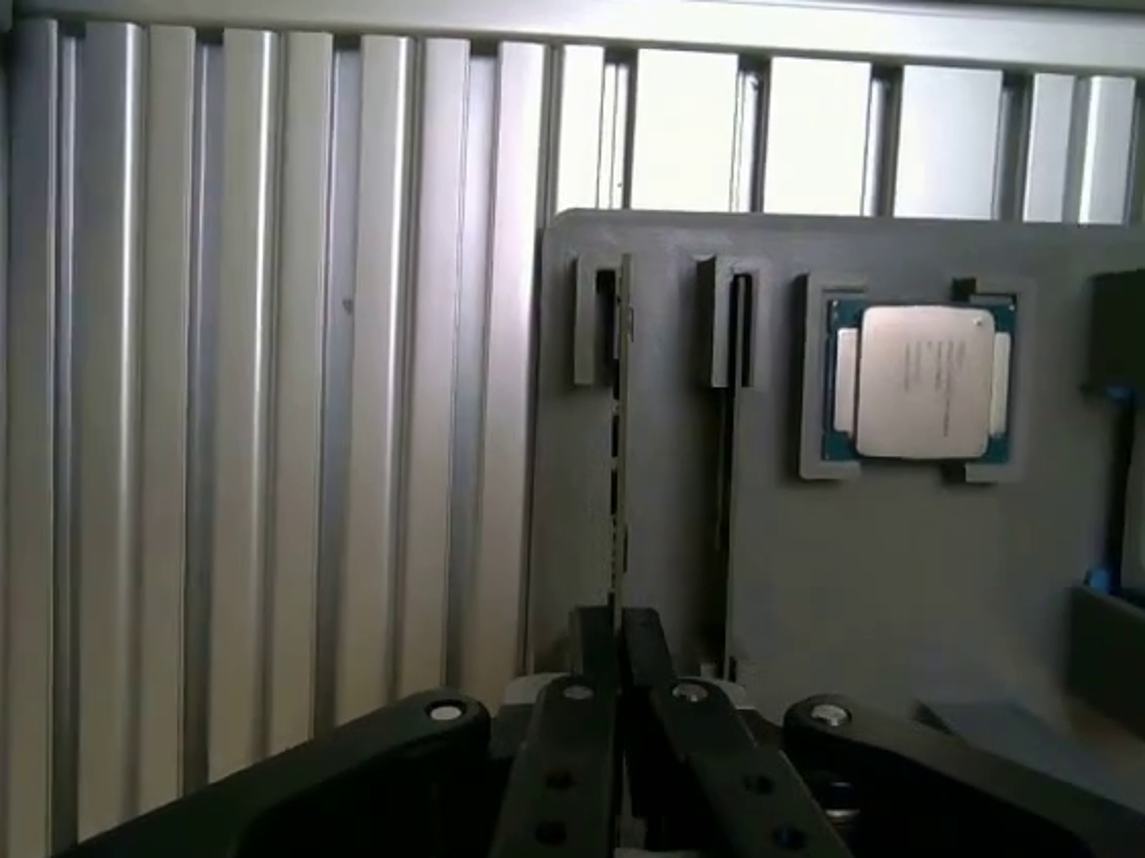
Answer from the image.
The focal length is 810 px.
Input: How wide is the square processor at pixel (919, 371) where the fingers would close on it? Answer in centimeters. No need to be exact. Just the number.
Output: 5
